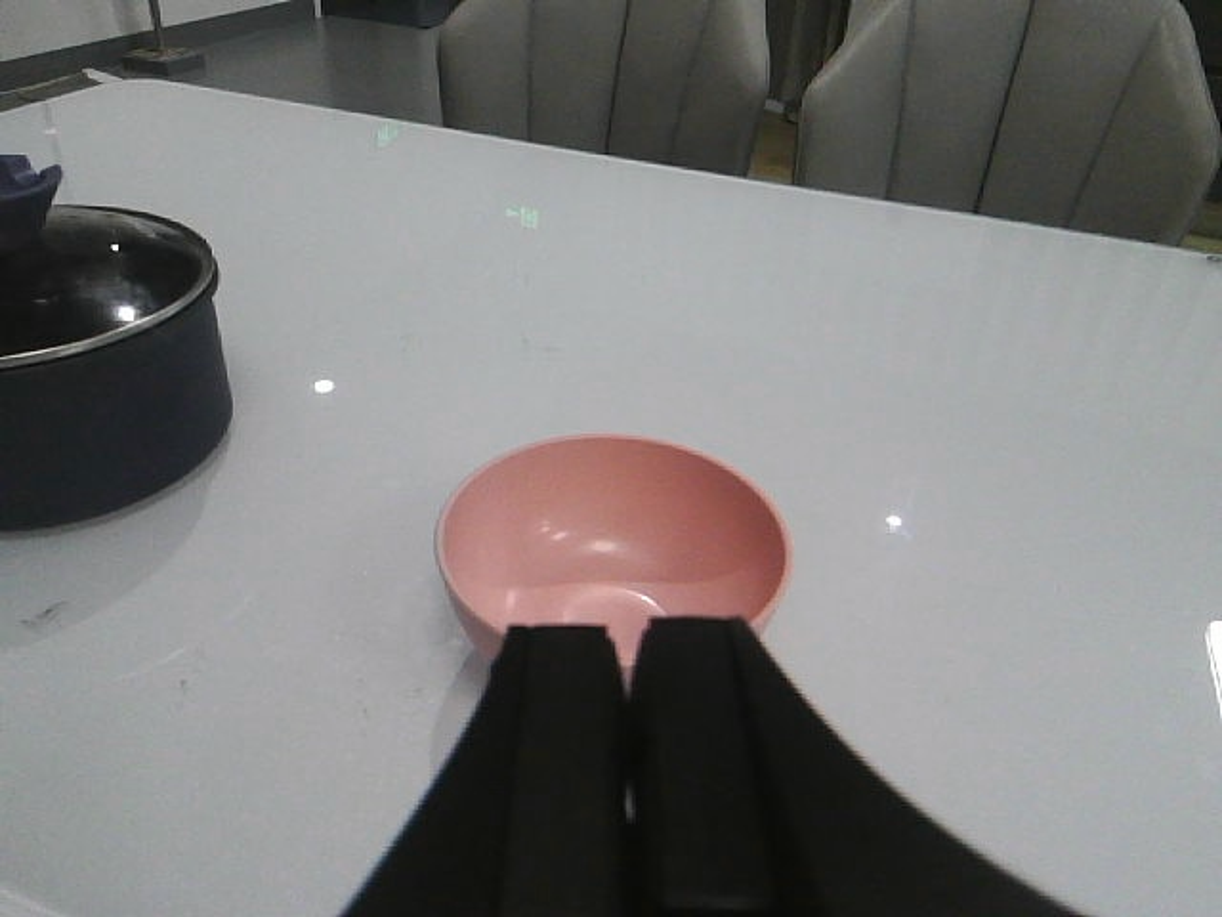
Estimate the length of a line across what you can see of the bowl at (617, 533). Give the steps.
Real size ≈ 13.4 cm
Edges: (435, 538), (790, 563)
Size in pixels = √((790 - 435)² + (563 - 538)²) = 356 px
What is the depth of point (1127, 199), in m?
1.10
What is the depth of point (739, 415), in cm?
53.9
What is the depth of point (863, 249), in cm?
75.8
